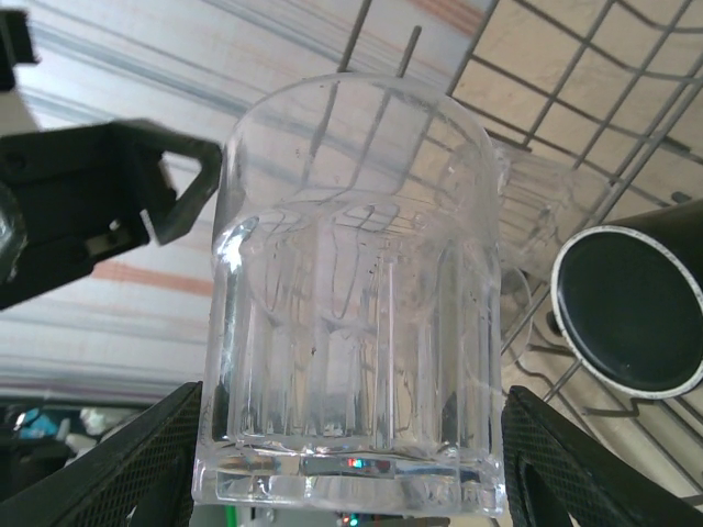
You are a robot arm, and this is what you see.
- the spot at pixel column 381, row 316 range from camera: 80 mm.
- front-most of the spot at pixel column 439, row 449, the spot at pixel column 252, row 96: The spot at pixel column 439, row 449.
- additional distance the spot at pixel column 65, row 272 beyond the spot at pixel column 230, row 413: 114 mm.
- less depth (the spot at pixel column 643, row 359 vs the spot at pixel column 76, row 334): The spot at pixel column 643, row 359.
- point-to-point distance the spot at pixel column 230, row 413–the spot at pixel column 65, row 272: 158 mm.
